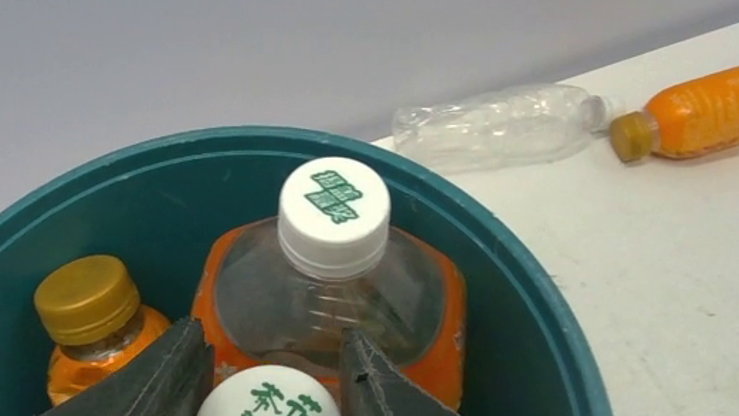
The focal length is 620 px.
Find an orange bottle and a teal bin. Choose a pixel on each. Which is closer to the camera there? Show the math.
Orange bottle: pixel (712, 112), depth ≈ 50.3 cm
Teal bin: pixel (141, 208), depth ≈ 26.1 cm
Comparison: 26.1 < 50.3
Closer to the camera: teal bin
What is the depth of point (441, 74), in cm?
57.4
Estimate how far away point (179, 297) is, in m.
0.30
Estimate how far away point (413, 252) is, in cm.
20.1
